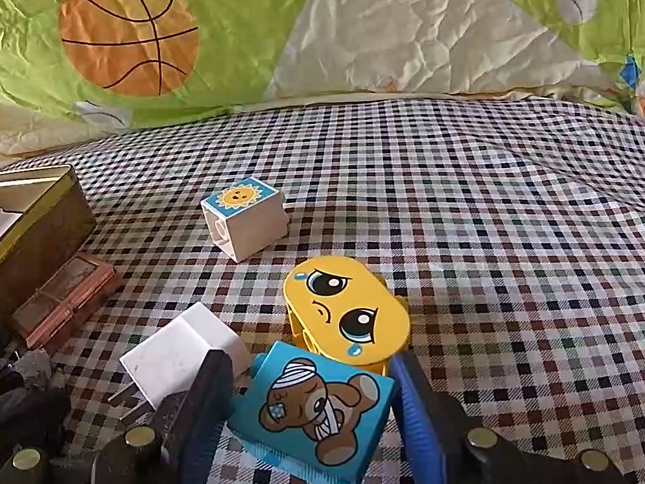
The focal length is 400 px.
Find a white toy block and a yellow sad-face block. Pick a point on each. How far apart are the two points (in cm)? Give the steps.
White toy block: at (244, 215), depth ≈ 21.8 cm
Yellow sad-face block: at (352, 320), depth ≈ 14.8 cm
Difference in the image plane ≈ 7.0 cm
Depth difference = 21.8 - 14.8 = 7.0 cm
Distance = √(difference in the image plane² + depth difference²) = √(7.0² + 7.0²) = 9.9 cm
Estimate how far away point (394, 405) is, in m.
0.105
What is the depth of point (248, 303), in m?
0.204
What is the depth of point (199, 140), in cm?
38.1
